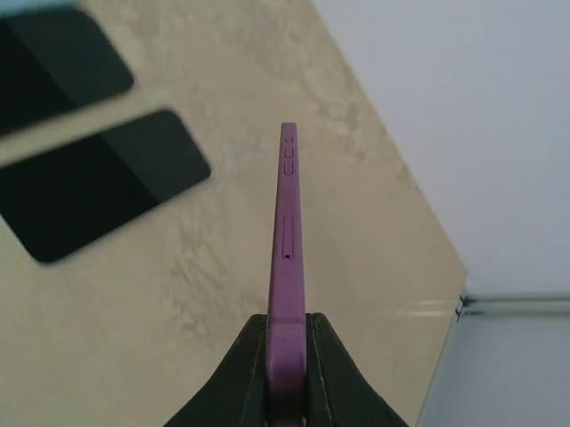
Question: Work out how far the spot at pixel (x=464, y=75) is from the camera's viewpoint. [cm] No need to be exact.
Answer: 42 cm.

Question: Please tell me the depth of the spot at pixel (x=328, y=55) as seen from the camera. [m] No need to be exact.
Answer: 0.46 m.

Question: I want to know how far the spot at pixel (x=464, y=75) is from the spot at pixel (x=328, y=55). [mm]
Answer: 171 mm.

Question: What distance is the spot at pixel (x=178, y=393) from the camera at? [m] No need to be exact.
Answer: 0.25 m.

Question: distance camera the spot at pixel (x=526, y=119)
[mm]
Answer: 406 mm.

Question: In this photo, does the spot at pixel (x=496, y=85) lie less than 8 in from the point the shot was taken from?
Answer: No.

